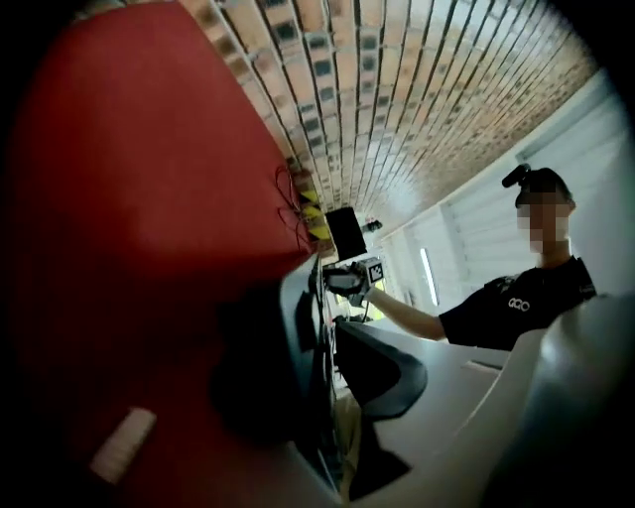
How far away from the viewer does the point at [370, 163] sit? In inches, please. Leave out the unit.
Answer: 27
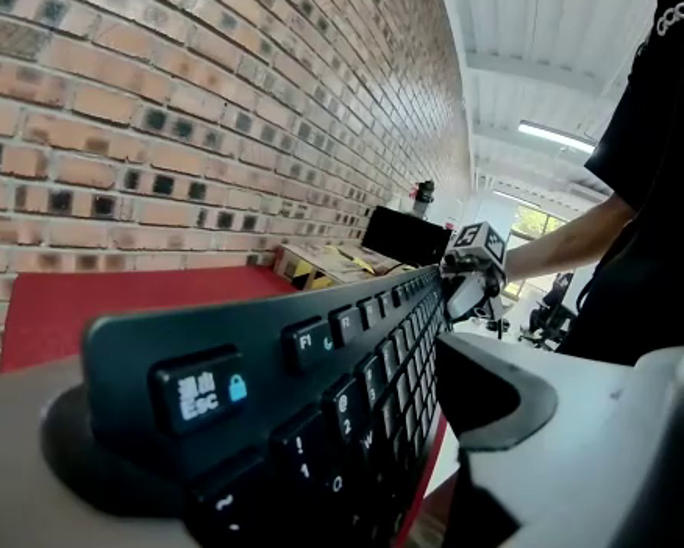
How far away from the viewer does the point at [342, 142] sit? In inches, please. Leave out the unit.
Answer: 30
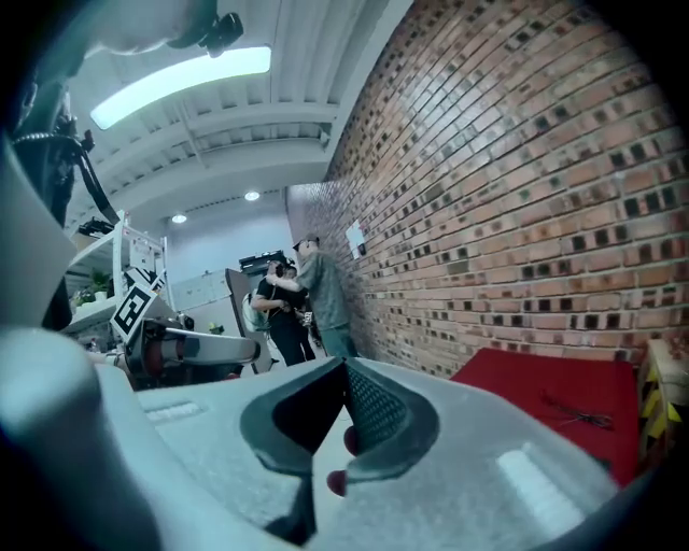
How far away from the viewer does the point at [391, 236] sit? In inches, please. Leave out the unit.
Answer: 41
